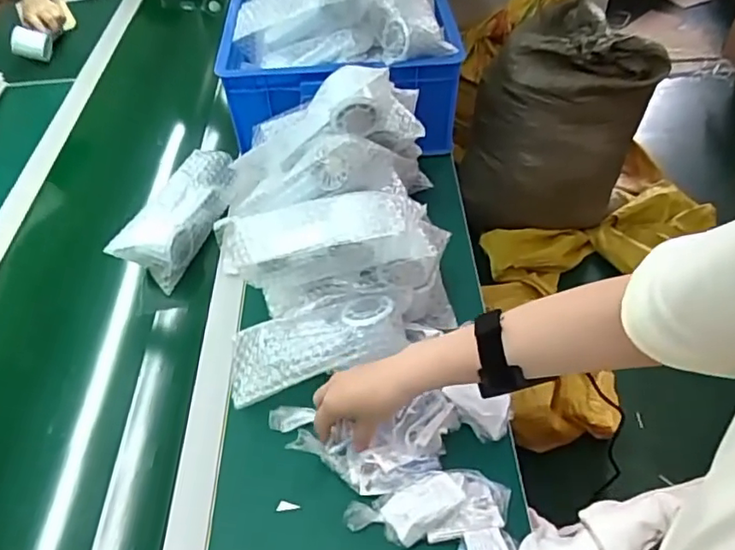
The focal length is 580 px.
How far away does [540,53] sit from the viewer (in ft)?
4.921

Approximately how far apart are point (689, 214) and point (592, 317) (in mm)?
1511

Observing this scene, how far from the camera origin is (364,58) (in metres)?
0.796

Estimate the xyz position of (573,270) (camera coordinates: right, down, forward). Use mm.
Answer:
(592, -14, 1678)

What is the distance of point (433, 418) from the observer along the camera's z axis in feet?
1.922

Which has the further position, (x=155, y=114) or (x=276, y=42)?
(x=155, y=114)

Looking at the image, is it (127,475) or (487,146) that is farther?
(487,146)

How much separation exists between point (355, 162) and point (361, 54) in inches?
9.35

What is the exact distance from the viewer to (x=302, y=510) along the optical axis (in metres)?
0.557

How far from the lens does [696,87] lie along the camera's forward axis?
2245 millimetres

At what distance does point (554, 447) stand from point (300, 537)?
88.0 cm

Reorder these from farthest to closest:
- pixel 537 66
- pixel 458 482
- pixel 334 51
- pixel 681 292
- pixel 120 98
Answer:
1. pixel 120 98
2. pixel 537 66
3. pixel 334 51
4. pixel 458 482
5. pixel 681 292

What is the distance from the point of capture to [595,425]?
3.998 ft

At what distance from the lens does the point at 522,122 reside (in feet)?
5.208

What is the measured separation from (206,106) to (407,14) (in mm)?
1202

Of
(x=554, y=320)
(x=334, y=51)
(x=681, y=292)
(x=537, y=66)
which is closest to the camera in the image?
(x=681, y=292)

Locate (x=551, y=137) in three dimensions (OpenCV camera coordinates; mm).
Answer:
(491, -368, 1553)

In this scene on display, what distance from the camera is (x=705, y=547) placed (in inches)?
9.60

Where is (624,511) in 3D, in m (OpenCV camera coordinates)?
(0.187, 0.173, 0.425)

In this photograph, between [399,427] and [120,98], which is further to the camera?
[120,98]

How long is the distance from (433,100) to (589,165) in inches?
38.78

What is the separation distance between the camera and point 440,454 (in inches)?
22.85

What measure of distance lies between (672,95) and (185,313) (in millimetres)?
2128
